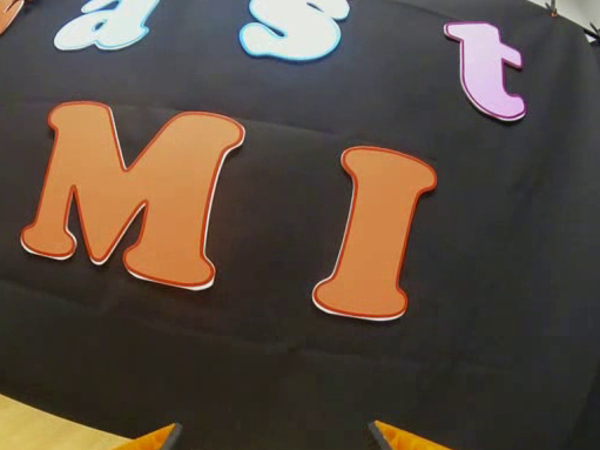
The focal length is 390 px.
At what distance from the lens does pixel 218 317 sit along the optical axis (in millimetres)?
536

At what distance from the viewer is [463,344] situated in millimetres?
548

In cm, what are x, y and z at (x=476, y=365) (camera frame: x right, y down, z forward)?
(30.0, 25.7, 54.4)

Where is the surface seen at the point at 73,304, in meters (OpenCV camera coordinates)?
(-0.374, 0.143, 0.532)

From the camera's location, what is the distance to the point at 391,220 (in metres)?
0.566

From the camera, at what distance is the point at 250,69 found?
60.4cm

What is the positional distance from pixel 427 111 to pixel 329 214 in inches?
10.88

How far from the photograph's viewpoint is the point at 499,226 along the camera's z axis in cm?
58.0

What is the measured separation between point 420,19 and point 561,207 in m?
0.493

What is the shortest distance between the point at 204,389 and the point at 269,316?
0.582 feet

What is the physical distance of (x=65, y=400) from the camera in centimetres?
53.2

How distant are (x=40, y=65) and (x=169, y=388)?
77.9 cm

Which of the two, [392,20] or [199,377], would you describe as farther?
[392,20]

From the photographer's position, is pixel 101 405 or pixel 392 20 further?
pixel 392 20

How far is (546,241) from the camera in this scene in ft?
1.900

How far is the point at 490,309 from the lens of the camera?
1.827 ft

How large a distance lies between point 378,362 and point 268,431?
0.746ft

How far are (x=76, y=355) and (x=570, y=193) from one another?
0.959m

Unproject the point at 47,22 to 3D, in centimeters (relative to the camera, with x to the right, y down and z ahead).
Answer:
(-56.7, -56.2, 62.0)

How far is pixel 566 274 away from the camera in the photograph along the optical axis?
1.868 ft
